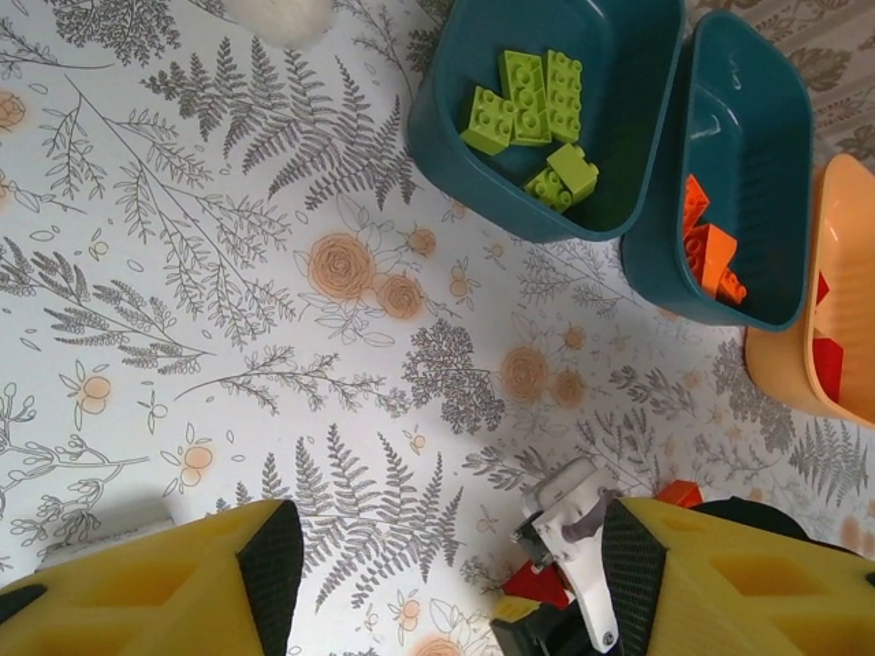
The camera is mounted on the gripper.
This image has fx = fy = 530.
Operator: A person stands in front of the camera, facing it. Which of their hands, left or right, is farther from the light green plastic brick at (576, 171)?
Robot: right
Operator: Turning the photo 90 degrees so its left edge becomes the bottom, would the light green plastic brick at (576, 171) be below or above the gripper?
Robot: above
